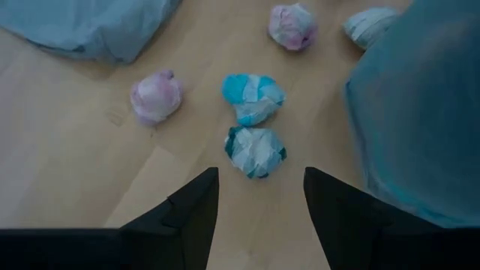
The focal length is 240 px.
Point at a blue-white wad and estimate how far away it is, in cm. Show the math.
Pixel: (255, 151)
Endpoints: (226, 152), (286, 152)
Size in the image = 286 - 226 = 60 px
Actual size ≈ 5.3 cm
Depth = focal length * actual size / size in the image = 240 * 5.3 / 60 = 21.2 cm
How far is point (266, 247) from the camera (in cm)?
22.1
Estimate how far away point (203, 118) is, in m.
0.25
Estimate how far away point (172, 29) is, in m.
0.27
